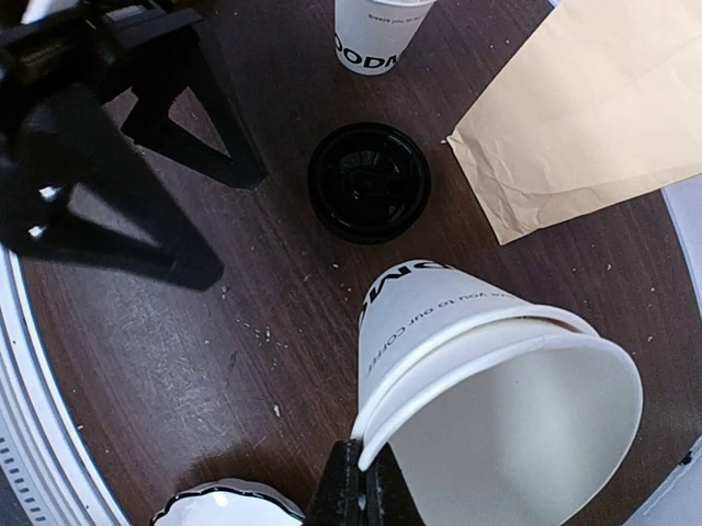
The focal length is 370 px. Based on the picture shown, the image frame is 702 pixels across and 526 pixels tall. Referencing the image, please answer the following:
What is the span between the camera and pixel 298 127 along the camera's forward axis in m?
0.306

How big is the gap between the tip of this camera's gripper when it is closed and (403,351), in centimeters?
3.3

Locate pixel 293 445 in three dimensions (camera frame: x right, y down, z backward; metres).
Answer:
(-0.051, 0.148, -0.270)

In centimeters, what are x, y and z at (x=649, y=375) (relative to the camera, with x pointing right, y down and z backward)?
(35.0, 13.7, -33.3)

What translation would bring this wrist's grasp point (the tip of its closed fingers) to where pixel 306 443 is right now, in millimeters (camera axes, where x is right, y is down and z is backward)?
(-42, 92, -180)

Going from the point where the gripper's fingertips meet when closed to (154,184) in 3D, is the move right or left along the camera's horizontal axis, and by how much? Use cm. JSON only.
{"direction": "left", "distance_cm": 5.8}

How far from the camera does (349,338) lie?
28.9 centimetres

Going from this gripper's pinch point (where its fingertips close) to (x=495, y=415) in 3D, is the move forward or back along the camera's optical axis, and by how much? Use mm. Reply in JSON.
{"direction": "forward", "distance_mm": 44}

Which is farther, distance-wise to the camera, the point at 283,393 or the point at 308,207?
the point at 308,207

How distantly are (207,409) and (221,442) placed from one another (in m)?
0.029

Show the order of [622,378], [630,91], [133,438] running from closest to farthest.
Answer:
[622,378] → [630,91] → [133,438]

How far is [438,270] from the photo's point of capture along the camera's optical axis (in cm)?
15.9

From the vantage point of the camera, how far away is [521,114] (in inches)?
8.56

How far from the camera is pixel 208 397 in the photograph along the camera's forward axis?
26.5 centimetres

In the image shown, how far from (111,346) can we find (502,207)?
34.3cm

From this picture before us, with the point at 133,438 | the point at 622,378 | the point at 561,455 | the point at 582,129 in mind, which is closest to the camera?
the point at 622,378

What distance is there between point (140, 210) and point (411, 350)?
81mm

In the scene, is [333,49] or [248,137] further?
[333,49]

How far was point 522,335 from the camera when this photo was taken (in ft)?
0.252

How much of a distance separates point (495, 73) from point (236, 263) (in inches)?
12.79

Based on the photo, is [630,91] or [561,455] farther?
[630,91]

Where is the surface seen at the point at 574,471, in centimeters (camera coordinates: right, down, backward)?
(7.8, 7.5, -10.2)

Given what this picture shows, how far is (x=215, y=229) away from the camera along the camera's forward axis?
284mm

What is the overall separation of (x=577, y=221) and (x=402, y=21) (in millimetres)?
260

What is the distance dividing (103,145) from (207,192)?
0.221 meters

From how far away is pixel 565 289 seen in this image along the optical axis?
1.067 feet

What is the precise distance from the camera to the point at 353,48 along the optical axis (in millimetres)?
286
